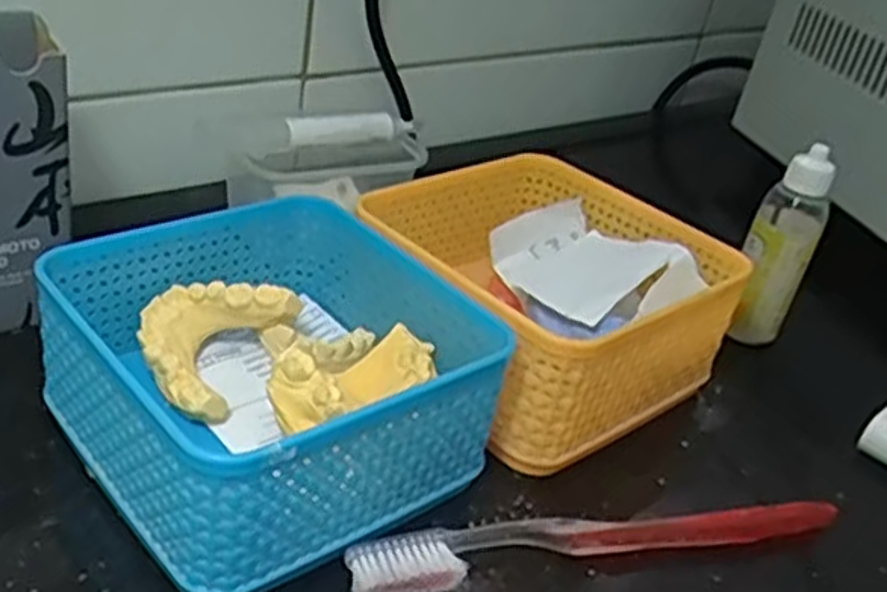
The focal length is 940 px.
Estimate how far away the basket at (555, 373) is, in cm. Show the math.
Edge pixels: (419, 178), (577, 462)
Physical span ≈ 14.5 cm
Apparent span = √((577 - 419)² + (462 - 178)²) = 325 px
Distance from the camera = focal length × physical span / apparent span = 940 × 14.5 / 325 = 41.9 cm
